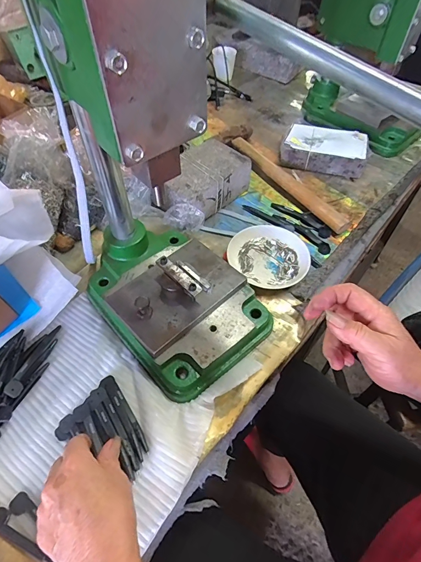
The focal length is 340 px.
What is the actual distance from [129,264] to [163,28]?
0.31 meters

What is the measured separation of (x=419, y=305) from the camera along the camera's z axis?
71.7 centimetres

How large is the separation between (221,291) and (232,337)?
6.0 centimetres

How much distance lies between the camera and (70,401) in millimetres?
380

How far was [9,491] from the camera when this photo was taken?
0.33 m

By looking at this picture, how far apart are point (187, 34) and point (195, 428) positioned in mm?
337

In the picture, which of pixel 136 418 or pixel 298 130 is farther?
pixel 298 130

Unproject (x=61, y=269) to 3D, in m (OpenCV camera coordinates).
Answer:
(-0.201, -0.016, 0.459)

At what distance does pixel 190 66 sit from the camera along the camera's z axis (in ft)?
0.72

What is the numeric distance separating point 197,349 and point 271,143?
1.612 feet

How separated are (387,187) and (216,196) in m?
0.31

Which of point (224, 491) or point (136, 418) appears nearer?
point (136, 418)

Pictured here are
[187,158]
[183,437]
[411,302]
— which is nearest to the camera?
[183,437]

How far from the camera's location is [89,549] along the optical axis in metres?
0.23

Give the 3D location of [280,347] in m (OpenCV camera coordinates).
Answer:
(0.087, 0.083, 0.426)

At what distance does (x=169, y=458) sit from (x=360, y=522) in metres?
0.22

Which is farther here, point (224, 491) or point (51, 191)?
point (224, 491)

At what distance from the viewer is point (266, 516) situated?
2.471ft

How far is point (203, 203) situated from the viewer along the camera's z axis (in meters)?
0.53

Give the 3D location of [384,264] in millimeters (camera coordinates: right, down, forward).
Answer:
(597, -58, 1165)

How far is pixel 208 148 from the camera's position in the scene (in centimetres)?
58.1

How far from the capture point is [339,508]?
381 mm

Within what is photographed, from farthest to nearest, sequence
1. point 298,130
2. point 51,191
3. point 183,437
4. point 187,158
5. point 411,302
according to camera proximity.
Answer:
point 411,302 → point 298,130 → point 187,158 → point 51,191 → point 183,437
